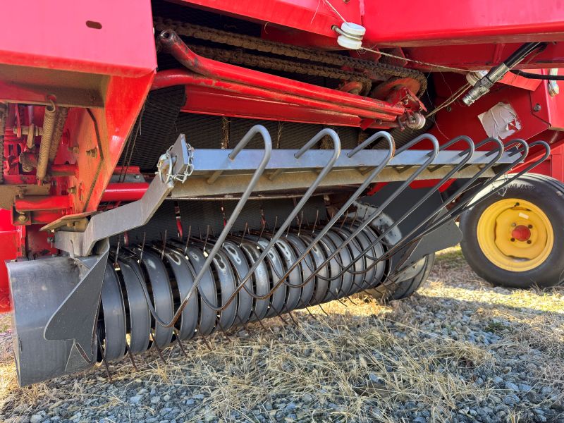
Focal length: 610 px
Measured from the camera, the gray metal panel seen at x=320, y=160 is 209 centimeters away.
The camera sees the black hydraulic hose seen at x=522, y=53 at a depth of 248 centimeters.
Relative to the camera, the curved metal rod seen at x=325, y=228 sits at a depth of 219 centimeters.
